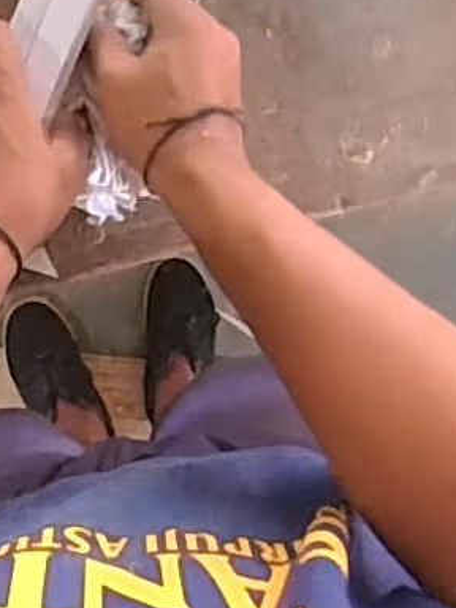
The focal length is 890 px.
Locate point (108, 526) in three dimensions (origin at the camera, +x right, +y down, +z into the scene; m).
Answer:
(-0.050, 0.091, 0.373)

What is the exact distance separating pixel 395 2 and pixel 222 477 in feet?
0.985

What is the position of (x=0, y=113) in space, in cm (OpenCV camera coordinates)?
(-10.6, -8.9, 40.2)

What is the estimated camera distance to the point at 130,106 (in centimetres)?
42.7

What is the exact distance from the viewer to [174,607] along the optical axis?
0.315 meters

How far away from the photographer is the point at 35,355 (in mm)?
1273

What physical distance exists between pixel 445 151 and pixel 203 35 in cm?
18.1

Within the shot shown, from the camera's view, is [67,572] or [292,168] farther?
[292,168]

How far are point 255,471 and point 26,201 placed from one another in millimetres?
172

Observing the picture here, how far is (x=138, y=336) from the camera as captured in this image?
128.1cm

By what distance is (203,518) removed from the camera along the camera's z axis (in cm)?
38.6

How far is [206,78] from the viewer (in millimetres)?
435

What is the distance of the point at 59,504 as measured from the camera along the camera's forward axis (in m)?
0.400

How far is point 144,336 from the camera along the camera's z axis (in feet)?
4.207

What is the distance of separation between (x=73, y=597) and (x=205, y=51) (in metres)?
0.263

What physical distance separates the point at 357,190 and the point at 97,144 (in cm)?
16.1

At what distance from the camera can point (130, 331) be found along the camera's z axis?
50.45 inches

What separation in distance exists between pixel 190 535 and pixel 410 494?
3.49 inches

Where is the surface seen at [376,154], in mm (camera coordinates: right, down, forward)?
(88, -91, 538)
